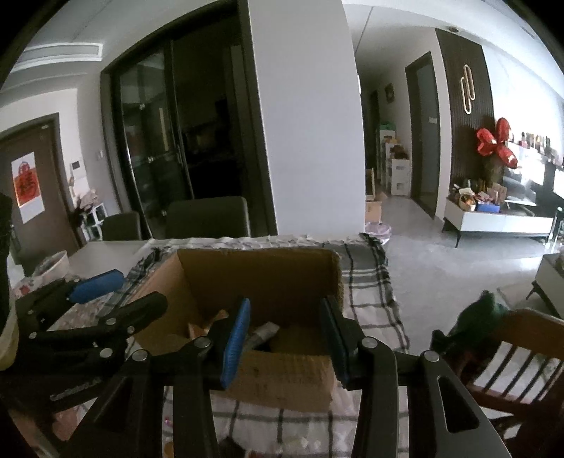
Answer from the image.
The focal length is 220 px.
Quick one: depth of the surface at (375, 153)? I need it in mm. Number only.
3497

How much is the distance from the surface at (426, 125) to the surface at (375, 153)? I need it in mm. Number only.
1354

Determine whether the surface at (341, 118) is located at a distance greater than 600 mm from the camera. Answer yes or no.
yes

